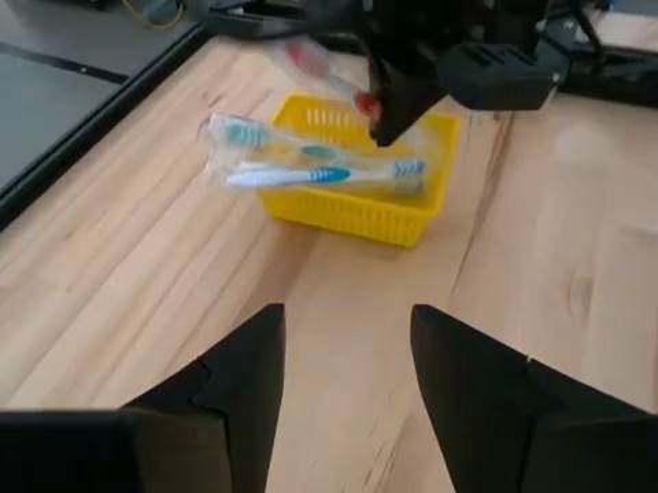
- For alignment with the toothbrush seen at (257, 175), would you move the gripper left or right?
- Left, that's it.
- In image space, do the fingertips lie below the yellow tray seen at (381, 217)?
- Yes.
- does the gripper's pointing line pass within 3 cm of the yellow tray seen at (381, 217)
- no
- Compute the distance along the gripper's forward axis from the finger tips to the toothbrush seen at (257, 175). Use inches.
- About 8.8 in, forward only.
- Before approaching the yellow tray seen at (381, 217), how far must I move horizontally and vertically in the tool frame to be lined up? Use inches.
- The gripper should go 1.6 in to the right and 1.3 in down.
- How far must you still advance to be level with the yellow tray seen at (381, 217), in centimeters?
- I'd say 21.9 cm.
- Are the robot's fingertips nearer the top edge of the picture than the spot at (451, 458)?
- Yes.
